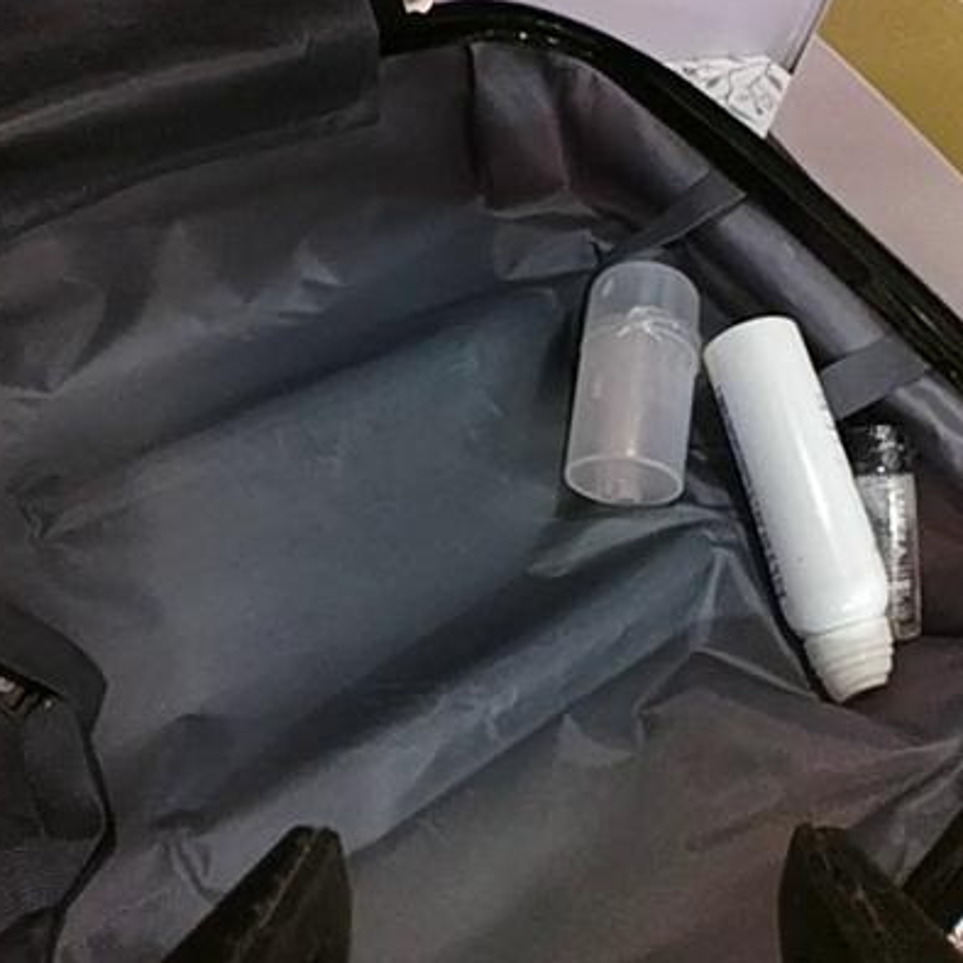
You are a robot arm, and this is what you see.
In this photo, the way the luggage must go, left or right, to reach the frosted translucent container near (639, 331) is right.
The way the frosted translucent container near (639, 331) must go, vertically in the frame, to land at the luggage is down.
